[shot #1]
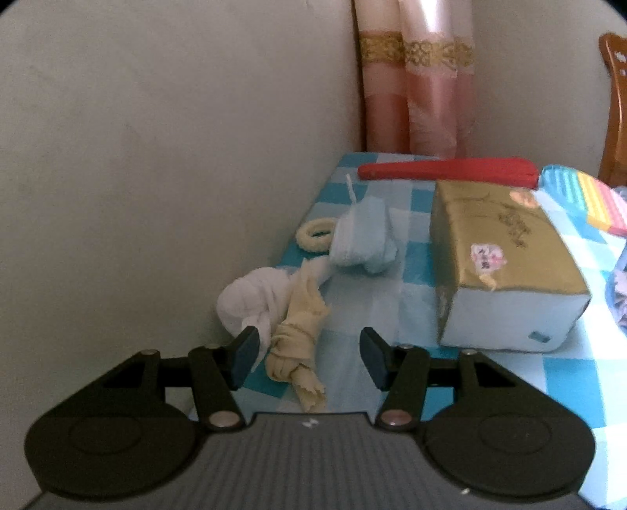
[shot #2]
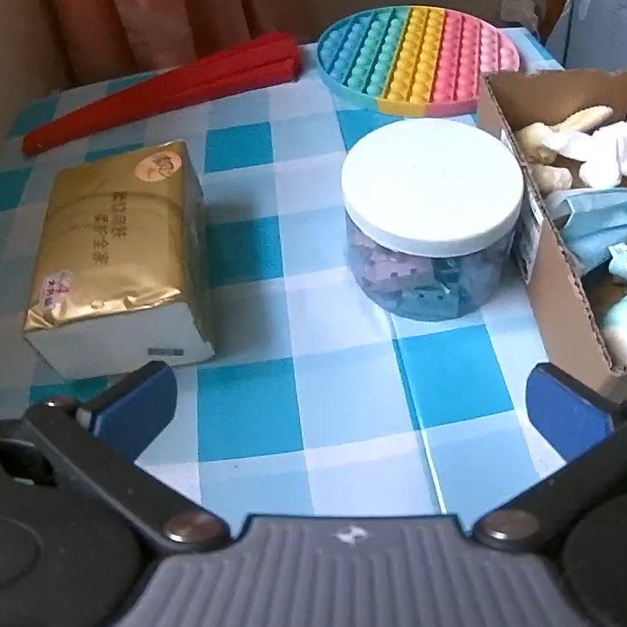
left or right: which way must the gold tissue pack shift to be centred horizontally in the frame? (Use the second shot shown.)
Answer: Right.
